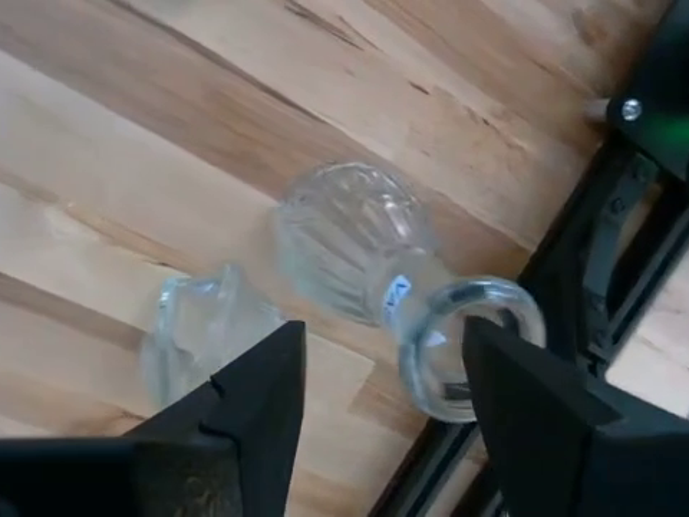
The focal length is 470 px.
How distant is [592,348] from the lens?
214 millimetres

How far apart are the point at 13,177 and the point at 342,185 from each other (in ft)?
0.48

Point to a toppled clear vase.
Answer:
[356, 259]

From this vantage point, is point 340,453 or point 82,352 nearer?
point 82,352

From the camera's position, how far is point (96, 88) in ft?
0.65

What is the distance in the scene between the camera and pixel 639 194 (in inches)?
9.60

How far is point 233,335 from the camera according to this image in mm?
242

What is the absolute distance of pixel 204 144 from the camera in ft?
0.70

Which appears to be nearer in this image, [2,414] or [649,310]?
[2,414]

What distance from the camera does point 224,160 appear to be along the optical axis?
0.716 feet

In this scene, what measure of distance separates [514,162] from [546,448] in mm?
206

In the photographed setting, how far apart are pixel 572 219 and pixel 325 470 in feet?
0.66

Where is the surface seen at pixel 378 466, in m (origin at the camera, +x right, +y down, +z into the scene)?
(0.021, 0.127, 0.285)

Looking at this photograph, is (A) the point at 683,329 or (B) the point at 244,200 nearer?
(B) the point at 244,200

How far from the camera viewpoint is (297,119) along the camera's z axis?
221 millimetres

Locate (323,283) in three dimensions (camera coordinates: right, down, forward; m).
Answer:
(-0.011, 0.013, 0.243)

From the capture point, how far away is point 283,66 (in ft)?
0.70

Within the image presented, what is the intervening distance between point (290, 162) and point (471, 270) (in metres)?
0.12
